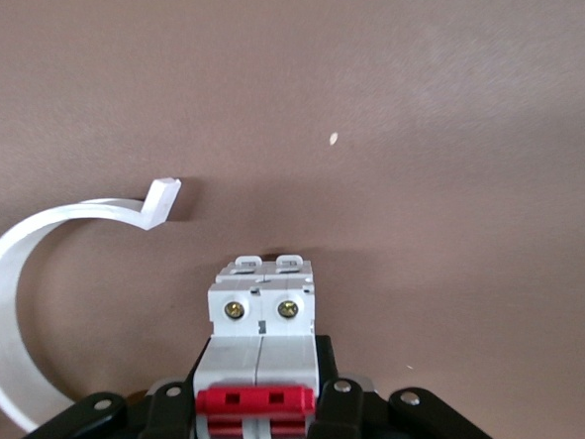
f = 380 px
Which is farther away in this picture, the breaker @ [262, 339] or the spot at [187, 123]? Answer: The spot at [187, 123].
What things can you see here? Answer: A white circuit breaker with a red switch, a curved white plastic piece, black gripper fingers with screws, and a brown surface.
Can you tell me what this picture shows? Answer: A black gripper is at a white two-pole circuit breaker with a red switch, next to a curved white piece on a plain brown surface.
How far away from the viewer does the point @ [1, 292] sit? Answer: 0.175 meters.
